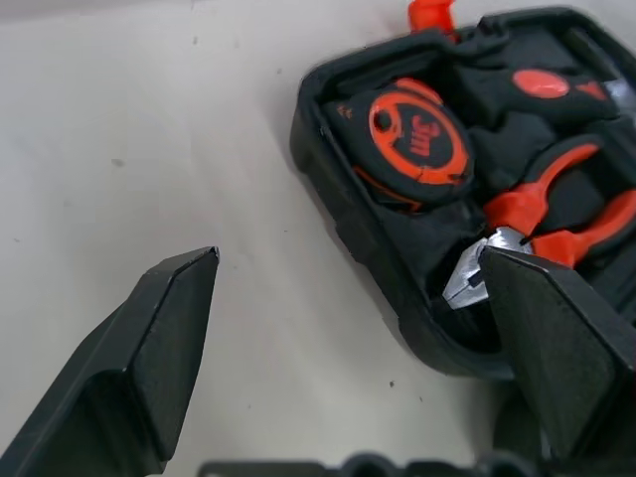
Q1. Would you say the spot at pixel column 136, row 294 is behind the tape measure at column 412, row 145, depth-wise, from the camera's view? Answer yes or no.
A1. no

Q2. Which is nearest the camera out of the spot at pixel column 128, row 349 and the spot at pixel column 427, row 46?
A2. the spot at pixel column 128, row 349

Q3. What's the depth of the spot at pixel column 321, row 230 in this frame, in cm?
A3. 16.7cm

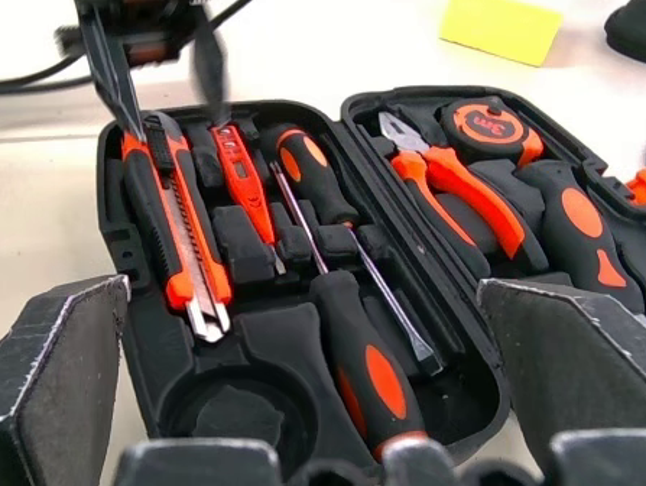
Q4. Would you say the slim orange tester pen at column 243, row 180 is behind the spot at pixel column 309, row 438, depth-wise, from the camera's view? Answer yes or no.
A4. yes

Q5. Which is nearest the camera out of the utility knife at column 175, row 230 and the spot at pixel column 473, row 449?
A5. the spot at pixel column 473, row 449

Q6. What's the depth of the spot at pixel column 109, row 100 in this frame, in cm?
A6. 29.3cm

